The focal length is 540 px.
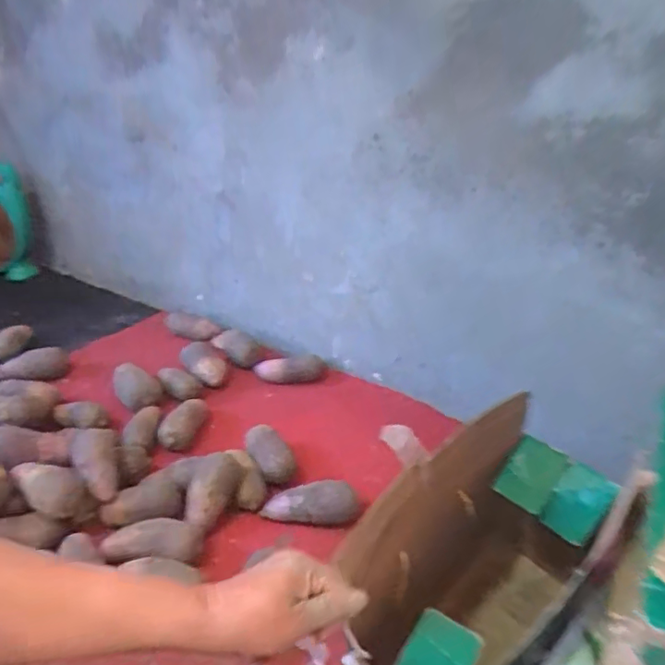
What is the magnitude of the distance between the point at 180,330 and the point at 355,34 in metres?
0.786

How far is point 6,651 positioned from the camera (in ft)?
1.033

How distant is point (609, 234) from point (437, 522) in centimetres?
58.5

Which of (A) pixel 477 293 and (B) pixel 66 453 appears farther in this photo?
(A) pixel 477 293

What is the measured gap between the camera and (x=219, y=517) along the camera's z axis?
3.103 ft

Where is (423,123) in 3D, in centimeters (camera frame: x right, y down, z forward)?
(17.7, -40.6, 104.0)

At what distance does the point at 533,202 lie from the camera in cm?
98.5

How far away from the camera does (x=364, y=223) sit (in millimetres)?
1204

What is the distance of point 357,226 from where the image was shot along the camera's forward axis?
4.023 feet

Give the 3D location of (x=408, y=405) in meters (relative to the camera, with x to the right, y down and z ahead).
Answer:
(0.182, 0.173, 1.279)

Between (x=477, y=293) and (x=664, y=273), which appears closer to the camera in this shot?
(x=664, y=273)

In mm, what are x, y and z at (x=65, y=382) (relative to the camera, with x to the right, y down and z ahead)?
(-599, 113, 1199)

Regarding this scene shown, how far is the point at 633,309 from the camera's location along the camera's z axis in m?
0.962

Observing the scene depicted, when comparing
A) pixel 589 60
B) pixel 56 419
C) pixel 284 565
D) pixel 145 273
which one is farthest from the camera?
pixel 145 273

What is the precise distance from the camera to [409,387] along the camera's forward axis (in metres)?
1.307

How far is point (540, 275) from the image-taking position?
1.046 meters

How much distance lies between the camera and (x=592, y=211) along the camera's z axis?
94.1cm

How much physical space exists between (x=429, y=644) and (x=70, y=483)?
24.71 inches

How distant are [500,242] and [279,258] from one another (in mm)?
534

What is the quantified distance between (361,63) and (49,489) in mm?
942

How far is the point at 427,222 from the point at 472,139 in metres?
0.182

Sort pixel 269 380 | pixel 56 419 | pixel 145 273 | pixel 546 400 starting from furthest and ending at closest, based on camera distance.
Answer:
pixel 145 273
pixel 269 380
pixel 546 400
pixel 56 419

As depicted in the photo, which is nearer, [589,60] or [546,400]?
[589,60]
